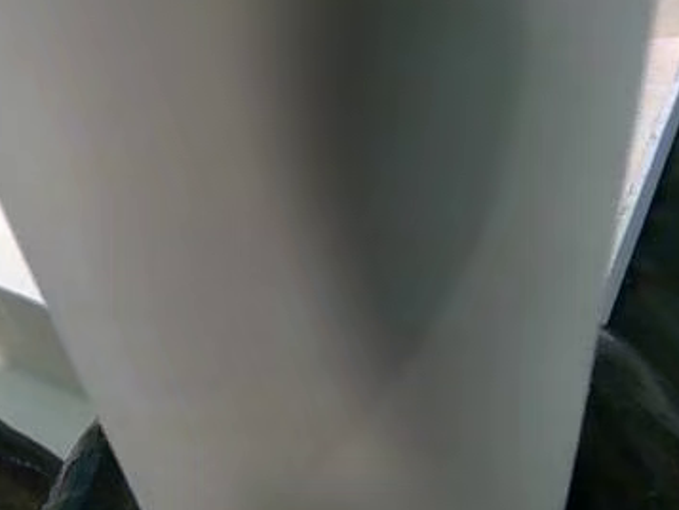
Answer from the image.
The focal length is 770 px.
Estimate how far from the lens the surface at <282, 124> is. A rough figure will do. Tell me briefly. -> The surface at <282, 124> sits 4 cm from the camera.
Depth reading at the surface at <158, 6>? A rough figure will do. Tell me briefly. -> The surface at <158, 6> lies at roughly 4 cm from the camera.
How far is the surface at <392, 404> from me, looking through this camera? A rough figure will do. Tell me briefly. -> The surface at <392, 404> appears at a camera distance of 5 cm.
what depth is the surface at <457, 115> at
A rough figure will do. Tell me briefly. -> The surface at <457, 115> sits 4 cm from the camera.
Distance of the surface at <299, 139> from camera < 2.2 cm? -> no
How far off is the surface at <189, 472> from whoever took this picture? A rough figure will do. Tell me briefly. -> From the viewpoint of this photo, the surface at <189, 472> is 5 cm away.
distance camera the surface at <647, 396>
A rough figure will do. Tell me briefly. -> The range from the camera to the surface at <647, 396> is 7 cm.
